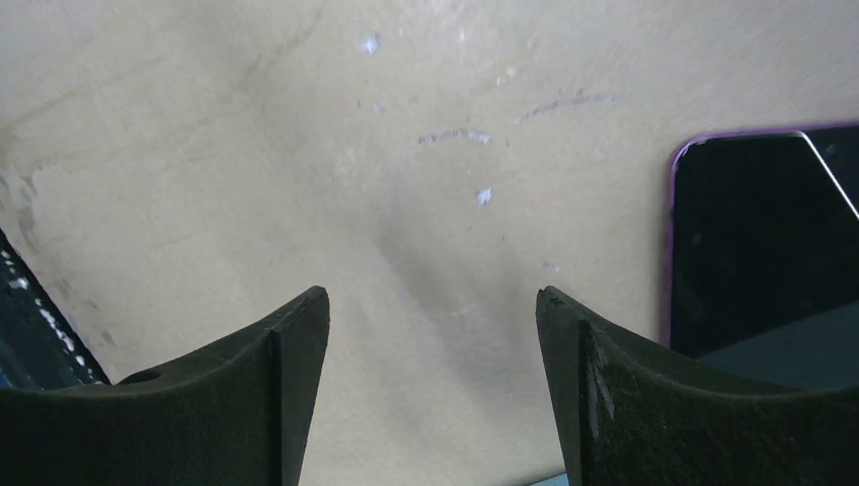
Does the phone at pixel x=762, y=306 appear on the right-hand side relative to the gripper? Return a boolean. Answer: True
